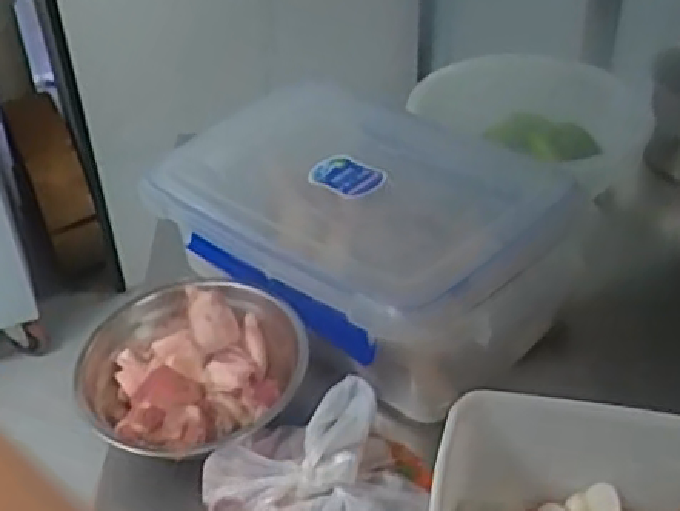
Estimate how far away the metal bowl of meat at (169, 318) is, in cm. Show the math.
Edges: (74, 368), (307, 368)
True size ≈ 19.0 cm
Apparent size = 307 − 74 = 233 px
Focal length ≈ 890 px
Depth = focal length × true size ÷ apparent size = 890 × 19.0 ÷ 233 = 72.6 cm
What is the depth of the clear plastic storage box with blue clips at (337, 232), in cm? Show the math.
Edges: (230, 117), (542, 336)
True size ≈ 34.4 cm
Apparent size = √((542 − 230)² + (336 − 117)²) = 381 px
Depth = focal length × true size ÷ apparent size = 890 × 34.4 ÷ 381 = 80.4 cm
